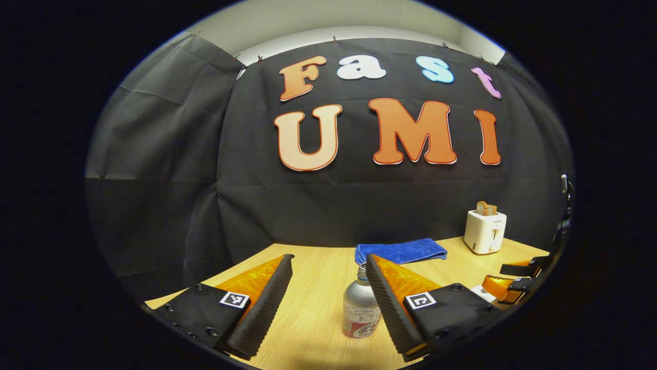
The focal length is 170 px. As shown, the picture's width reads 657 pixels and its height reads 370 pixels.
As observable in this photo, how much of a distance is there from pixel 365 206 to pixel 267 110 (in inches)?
22.54

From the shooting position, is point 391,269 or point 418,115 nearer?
point 391,269

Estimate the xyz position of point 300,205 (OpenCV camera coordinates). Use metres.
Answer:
(-0.097, 0.067, 0.552)

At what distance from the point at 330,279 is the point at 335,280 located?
0.046 feet

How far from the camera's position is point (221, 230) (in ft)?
1.903

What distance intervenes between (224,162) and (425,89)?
2.909 ft

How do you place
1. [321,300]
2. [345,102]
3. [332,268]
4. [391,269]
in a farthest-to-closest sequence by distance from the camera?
[345,102] > [332,268] > [321,300] > [391,269]

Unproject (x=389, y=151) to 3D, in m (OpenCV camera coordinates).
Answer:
(0.191, -0.127, 0.474)

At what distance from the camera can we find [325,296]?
0.278 m

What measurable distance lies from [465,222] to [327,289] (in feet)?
1.891

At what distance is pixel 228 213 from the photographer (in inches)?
23.17

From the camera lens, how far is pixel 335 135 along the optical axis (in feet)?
1.657

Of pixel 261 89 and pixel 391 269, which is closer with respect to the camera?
pixel 391 269

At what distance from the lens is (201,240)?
475mm

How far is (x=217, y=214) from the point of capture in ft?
1.890

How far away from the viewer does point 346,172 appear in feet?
1.672

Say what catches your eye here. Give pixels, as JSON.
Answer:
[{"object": "silver water bottle", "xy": [362, 308]}]

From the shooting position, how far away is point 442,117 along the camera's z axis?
430mm
